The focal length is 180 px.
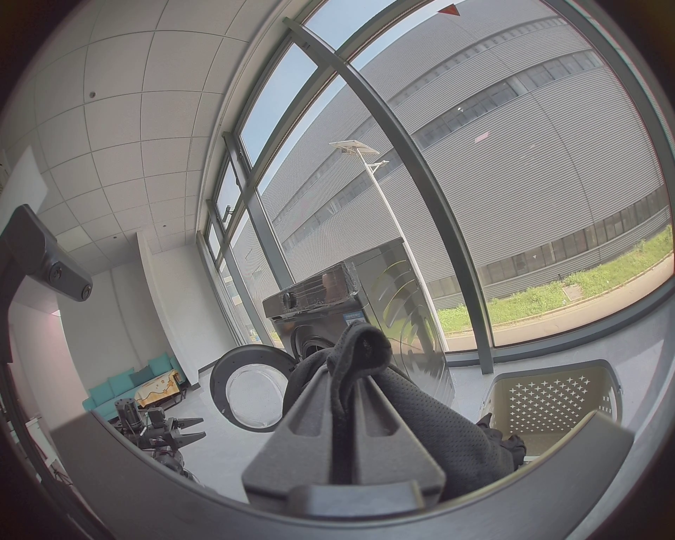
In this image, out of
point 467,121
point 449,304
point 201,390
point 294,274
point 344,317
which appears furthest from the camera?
point 201,390

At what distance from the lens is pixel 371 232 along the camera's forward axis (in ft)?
3.546

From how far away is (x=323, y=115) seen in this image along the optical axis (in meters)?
1.041

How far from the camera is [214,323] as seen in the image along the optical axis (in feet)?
11.252

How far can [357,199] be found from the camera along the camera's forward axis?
1079 mm

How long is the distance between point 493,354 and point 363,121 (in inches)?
58.59

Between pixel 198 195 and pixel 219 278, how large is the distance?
6.046 feet

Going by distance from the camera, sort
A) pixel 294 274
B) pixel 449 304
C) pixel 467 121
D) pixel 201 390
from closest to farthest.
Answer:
pixel 467 121, pixel 449 304, pixel 294 274, pixel 201 390

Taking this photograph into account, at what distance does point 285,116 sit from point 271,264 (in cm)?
132.1

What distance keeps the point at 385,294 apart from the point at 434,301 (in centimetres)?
59.1

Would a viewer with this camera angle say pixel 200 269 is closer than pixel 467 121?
No

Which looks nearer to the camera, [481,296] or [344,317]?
[344,317]

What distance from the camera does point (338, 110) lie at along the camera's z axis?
0.958 metres

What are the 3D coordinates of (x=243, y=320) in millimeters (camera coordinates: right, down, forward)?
(-1922, 1021, 3358)

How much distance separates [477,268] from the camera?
749mm

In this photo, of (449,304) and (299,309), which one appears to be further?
(449,304)

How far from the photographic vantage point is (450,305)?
2.885ft

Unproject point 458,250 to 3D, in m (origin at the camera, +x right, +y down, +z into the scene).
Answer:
(0.502, -0.081, 0.682)

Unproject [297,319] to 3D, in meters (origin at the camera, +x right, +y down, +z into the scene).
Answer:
(-0.149, 0.179, 0.639)

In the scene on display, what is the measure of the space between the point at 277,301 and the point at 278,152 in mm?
1426

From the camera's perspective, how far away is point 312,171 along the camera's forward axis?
1251mm

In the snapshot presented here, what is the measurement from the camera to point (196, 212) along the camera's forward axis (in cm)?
286.3

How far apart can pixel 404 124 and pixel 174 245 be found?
191.07 inches
